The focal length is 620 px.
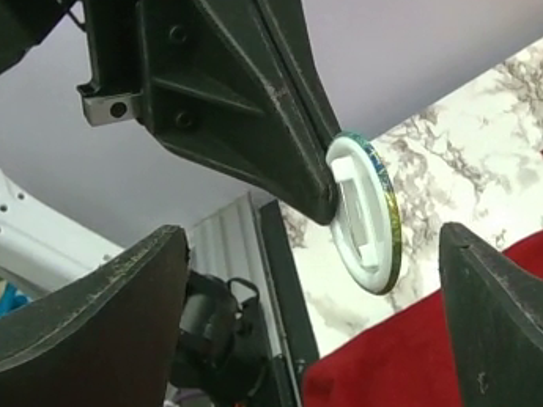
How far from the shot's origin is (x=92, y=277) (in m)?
0.114

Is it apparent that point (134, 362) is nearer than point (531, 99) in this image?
Yes

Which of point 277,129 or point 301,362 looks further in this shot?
point 301,362

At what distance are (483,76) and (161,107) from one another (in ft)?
2.113

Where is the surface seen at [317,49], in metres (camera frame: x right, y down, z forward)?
(0.057, -0.191, 0.752)

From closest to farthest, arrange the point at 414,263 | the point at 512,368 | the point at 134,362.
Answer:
the point at 512,368 → the point at 134,362 → the point at 414,263

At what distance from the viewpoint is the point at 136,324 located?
0.116 meters

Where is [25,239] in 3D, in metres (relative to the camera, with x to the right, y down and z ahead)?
(-0.189, 0.027, 0.504)

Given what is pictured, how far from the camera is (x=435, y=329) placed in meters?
0.566

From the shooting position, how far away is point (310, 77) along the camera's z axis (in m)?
0.181

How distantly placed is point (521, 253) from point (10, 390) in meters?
0.552

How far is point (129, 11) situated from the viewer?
21.5 centimetres

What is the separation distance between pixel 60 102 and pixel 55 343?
720 mm

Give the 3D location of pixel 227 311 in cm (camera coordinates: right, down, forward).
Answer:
(-3.9, 9.9, 58.6)

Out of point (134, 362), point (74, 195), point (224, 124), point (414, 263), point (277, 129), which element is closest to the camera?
point (134, 362)

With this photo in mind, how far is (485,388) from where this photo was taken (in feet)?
0.350

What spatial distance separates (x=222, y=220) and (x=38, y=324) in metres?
0.776

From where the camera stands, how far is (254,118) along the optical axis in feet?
0.616

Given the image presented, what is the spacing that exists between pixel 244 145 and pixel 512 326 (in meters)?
0.124

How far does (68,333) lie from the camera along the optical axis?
89 mm

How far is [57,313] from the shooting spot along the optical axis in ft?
0.316

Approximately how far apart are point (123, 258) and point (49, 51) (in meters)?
0.659

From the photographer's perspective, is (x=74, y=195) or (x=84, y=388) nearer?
(x=84, y=388)
